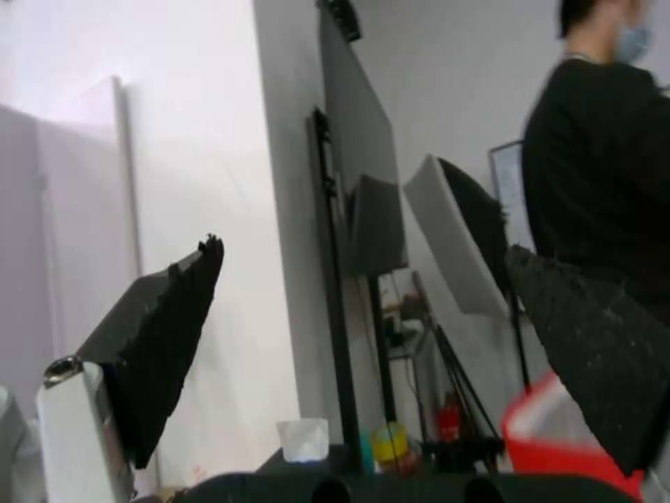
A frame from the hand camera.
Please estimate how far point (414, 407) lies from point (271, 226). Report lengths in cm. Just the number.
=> 137
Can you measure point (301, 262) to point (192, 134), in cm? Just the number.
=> 46
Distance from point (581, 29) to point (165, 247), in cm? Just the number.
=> 135
